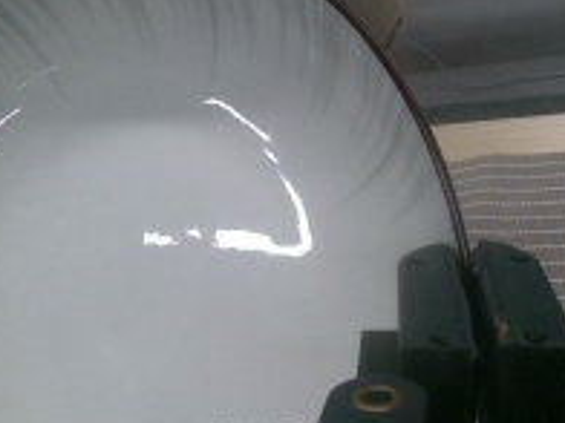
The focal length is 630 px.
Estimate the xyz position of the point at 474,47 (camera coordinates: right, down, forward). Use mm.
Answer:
(588, -506, 1877)

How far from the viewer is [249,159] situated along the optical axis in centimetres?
16.7

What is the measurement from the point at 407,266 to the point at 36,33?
0.12m

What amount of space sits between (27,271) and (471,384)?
0.490 feet

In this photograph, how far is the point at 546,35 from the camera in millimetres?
1769

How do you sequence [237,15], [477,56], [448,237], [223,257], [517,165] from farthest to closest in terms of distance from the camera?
[477,56]
[517,165]
[223,257]
[237,15]
[448,237]

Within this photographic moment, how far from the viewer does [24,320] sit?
190 mm

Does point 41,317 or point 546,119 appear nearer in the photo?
point 41,317

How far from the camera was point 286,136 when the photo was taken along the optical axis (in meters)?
0.16

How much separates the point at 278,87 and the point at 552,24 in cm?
192.0

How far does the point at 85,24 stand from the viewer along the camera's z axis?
6.65 inches

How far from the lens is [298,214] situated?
0.522 ft

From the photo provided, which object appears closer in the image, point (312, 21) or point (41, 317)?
point (312, 21)

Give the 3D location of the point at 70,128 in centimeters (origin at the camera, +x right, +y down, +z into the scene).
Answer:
(-5.6, -2.2, 18.5)

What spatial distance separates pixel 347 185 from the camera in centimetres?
14.6

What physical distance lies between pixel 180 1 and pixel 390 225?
0.07 m

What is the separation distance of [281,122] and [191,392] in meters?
0.07

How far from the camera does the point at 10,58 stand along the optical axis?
180 mm

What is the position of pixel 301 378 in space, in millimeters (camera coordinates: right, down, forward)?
(5, 41, 154)

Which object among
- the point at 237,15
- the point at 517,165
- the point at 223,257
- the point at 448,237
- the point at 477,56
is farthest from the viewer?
the point at 477,56

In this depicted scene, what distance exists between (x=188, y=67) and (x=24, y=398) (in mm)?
103

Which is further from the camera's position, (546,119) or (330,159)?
(546,119)

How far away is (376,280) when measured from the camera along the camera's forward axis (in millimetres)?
142
